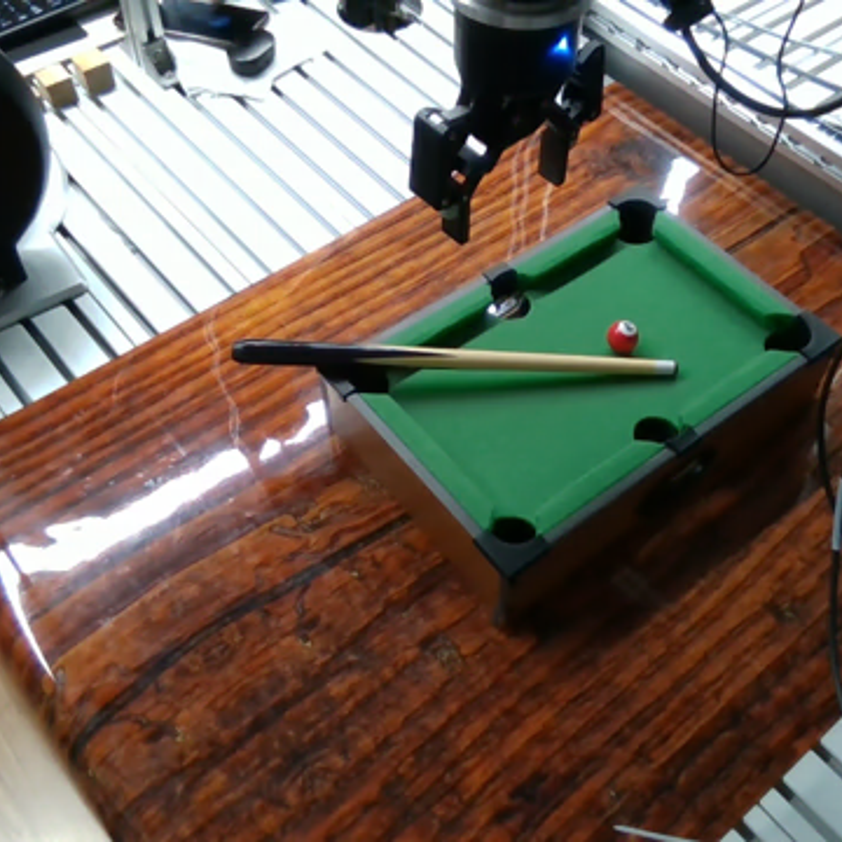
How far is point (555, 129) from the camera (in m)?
0.730
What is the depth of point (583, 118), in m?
0.729
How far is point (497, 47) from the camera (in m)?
0.609
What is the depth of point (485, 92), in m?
0.640
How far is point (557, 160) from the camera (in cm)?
74.4
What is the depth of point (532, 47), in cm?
60.7
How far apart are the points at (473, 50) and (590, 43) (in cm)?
10.1
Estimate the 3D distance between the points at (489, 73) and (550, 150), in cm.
12.9
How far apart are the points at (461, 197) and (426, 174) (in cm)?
2.7
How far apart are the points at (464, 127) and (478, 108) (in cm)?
3.8
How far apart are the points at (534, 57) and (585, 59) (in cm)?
9.1
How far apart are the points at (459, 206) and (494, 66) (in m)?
0.102
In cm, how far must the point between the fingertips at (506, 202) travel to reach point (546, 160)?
4.4
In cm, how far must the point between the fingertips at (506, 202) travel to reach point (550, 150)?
4.7
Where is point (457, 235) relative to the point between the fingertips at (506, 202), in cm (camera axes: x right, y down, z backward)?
-3.3, 2.7, 2.6
